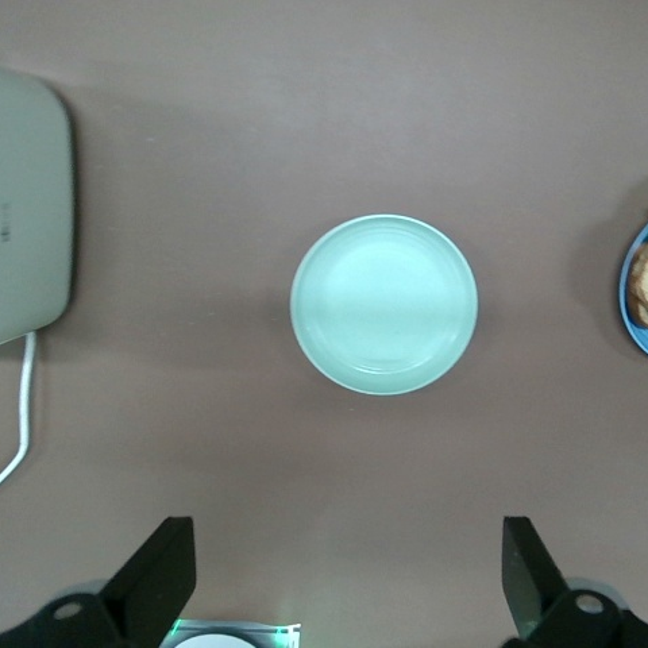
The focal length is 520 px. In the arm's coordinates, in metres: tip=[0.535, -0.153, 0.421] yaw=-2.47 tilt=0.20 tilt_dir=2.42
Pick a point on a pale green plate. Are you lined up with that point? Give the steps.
Pale green plate: pixel (384, 300)
Where the gripper would land: (359, 276)
Error right in the picture ≈ 0.027 m
Error up in the picture ≈ -0.028 m
Picture right, in the arm's axes = (cos(yaw), sin(yaw)) = (cos(-2.47), sin(-2.47)) = (-0.783, -0.622)
Picture up, in the arm's axes = (-sin(yaw), cos(yaw)) = (0.622, -0.783)
Move = error right × picture right + error up × picture up = 0.027 × (-0.783, -0.622) + (-0.028) × (0.622, -0.783) = (-0.039, 0.005) m
Goal = tip + move = (0.535, -0.153) + (-0.039, 0.005) = (0.496, -0.148) m
Distance to move = √((-0.039)² + 0.005²) = 0.039 m
Lined up (within 0.02 m)? 0.039 ≥ 0.02, so no
